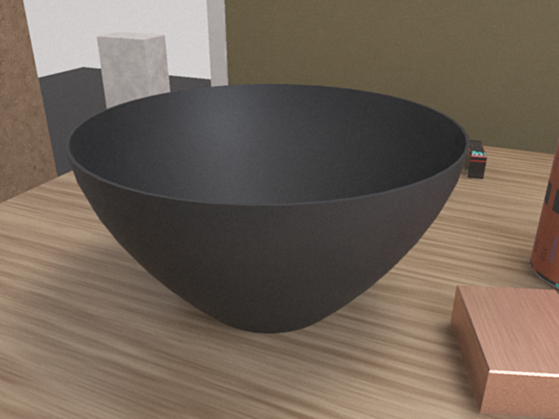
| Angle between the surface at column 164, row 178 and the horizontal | 60 deg |
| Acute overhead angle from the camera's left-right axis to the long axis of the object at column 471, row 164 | 77 deg |
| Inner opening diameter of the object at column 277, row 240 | 23.6 cm |
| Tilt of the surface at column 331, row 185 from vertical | 35 deg |
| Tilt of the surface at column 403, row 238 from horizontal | 69 deg |
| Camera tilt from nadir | 65 deg |
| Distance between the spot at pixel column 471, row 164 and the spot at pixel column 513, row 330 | 30.9 cm |
